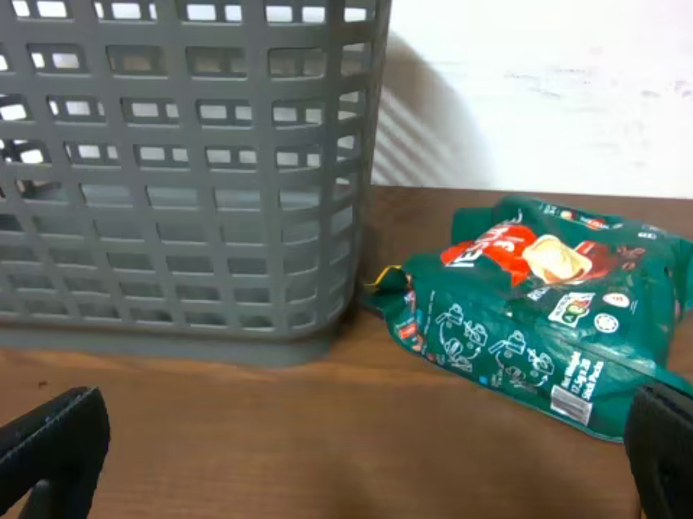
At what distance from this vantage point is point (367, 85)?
0.785ft

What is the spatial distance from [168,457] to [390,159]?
44.7cm

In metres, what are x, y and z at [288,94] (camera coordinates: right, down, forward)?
(-0.027, -0.077, 0.218)

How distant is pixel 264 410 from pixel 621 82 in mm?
532

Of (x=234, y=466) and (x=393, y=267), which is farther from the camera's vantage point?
(x=393, y=267)

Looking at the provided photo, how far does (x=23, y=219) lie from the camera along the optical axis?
10.92 inches

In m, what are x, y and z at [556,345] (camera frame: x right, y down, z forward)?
(0.125, 0.051, 0.271)

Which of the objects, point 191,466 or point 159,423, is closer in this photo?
point 191,466

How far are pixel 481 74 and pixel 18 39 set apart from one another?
469 mm

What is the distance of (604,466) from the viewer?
8.5 centimetres

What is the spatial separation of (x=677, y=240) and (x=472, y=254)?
0.17 m

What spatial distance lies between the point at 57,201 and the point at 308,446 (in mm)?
204

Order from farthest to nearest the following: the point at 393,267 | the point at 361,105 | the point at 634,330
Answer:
the point at 393,267, the point at 634,330, the point at 361,105

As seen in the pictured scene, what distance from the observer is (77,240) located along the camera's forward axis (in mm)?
281

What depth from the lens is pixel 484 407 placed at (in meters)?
0.31

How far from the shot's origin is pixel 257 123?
0.23m

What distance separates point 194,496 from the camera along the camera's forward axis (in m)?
0.27

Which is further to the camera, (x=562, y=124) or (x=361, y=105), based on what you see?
(x=562, y=124)

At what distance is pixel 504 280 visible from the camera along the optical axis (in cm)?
32.3

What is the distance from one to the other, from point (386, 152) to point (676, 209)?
37.1 cm

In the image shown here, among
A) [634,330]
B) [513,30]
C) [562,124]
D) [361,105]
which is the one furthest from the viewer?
[562,124]

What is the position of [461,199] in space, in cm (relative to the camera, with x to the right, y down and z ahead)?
(14.7, -7.7, 59.2)

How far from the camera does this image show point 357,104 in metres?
0.25
